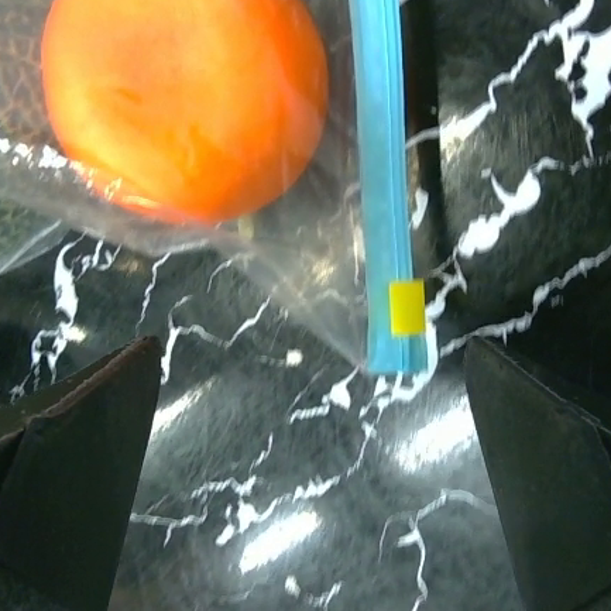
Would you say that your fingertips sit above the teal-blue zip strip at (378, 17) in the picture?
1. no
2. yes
1. no
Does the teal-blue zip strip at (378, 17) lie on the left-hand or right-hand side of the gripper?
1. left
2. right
2. right
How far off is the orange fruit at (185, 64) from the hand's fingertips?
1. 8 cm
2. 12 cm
1. 8 cm
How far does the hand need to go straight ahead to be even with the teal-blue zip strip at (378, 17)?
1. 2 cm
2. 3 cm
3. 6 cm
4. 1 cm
3. 6 cm
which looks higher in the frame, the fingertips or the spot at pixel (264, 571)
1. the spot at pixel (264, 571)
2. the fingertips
2. the fingertips
